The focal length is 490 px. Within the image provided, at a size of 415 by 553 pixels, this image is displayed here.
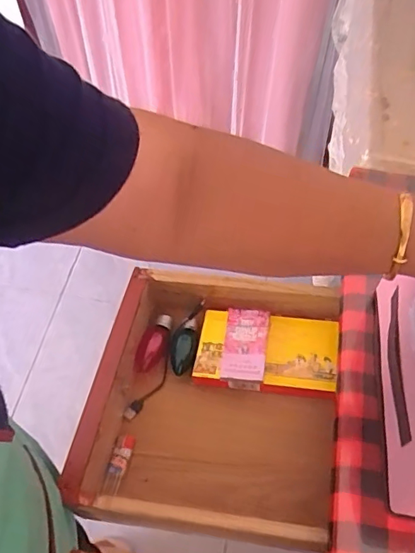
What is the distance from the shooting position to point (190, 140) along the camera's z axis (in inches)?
11.86

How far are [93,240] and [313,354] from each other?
0.37 meters

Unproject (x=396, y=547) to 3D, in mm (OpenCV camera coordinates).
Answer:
(161, 231, 386)

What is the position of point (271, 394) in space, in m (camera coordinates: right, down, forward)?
(0.081, 0.150, 0.603)

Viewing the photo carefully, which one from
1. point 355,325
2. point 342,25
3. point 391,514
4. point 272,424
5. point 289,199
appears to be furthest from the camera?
point 342,25

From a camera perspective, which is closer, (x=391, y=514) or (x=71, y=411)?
(x=391, y=514)

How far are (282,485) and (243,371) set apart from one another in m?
0.14

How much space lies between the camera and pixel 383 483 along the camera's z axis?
16.22 inches

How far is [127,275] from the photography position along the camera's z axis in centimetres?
145.5

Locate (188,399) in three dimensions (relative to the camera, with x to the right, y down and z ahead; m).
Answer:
(-0.023, 0.157, 0.614)

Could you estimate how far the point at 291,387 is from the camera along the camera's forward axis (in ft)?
1.93

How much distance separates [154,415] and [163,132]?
16.01 inches

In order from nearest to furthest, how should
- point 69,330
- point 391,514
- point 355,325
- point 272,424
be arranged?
point 391,514
point 355,325
point 272,424
point 69,330

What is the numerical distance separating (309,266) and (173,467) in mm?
360

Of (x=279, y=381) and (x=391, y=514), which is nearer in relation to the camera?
(x=391, y=514)

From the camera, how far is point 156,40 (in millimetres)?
1394

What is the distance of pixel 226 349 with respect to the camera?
24.05 inches

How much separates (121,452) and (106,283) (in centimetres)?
93.1

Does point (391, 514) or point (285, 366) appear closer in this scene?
point (391, 514)

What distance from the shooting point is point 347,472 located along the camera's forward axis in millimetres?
426

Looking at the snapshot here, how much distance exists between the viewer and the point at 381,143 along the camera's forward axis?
771 millimetres

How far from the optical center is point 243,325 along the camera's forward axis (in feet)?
2.03

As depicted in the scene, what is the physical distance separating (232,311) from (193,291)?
0.186 feet
